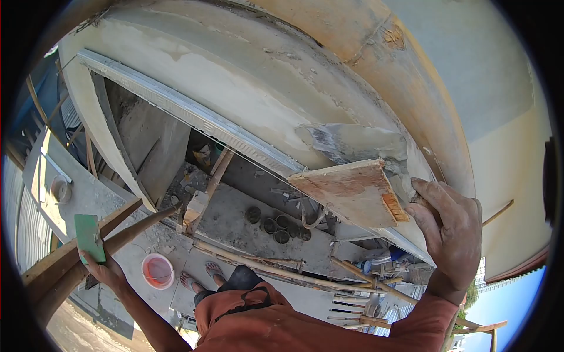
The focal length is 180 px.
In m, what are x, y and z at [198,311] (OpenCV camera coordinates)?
(-0.264, 0.417, 0.426)

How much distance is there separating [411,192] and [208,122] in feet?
0.895

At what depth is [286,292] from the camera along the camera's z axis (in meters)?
1.400

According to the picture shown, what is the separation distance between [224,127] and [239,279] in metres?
0.742

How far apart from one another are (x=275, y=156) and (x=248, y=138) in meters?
0.047

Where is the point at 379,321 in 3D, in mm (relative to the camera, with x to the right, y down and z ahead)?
(1214, 1717, 1460)

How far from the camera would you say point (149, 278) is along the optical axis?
815 mm

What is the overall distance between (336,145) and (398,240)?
41.6 centimetres

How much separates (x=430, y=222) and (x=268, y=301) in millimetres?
447

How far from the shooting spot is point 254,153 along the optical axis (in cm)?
25.9

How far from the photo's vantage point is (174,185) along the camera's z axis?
2042mm

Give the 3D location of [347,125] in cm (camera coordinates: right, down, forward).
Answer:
(7.5, -6.3, 18.7)

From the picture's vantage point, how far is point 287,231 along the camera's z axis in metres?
2.534

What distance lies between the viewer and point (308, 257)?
9.178 ft

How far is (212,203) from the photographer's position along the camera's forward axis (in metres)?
2.344

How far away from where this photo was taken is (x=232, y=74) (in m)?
0.165

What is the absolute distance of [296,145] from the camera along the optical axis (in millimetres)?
246
